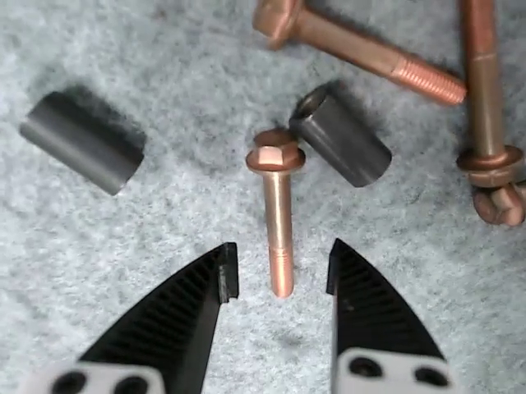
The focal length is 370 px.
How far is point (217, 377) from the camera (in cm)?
19.4
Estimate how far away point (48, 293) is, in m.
0.157
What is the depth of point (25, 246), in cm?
14.5
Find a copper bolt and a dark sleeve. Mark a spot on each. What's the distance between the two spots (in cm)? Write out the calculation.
Copper bolt: at (279, 217), depth ≈ 13.5 cm
Dark sleeve: at (341, 138), depth ≈ 12.2 cm
Gap across the image ≈ 3.3 cm
Depth gap = 13.5 − 12.2 = 1.3 cm
Total distance = √(gap across the image² + depth gap²) = √(3.3² + 1.3²) = 3.5 cm
